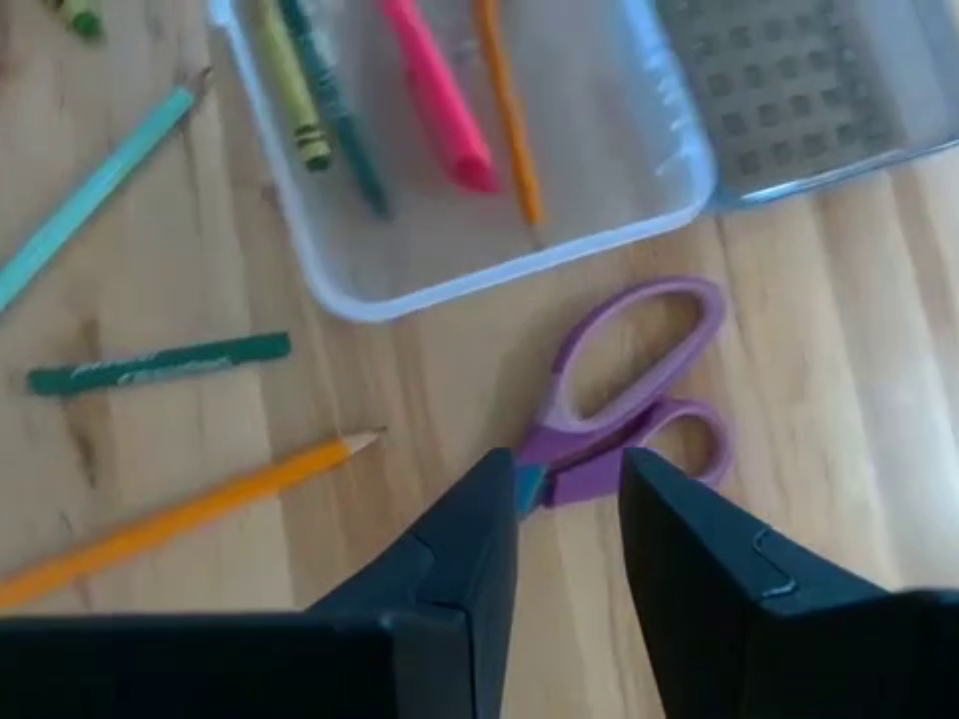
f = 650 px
Query: If the yellow marker near [298, 100] were stacked directly on top of the thin orange pencil near [524, 188], which way would the yellow marker near [298, 100] have to shift sideways in the image: right or left?
Result: right
Query: If I poke the dark green crayon near [178, 362] on its right side, will it slide toward the centre of the photo?
Result: no
Query: To approach the dark green crayon near [178, 362] from the side away from the thin orange pencil near [524, 188], do I come in from the right or left, in the camera view?
Result: left
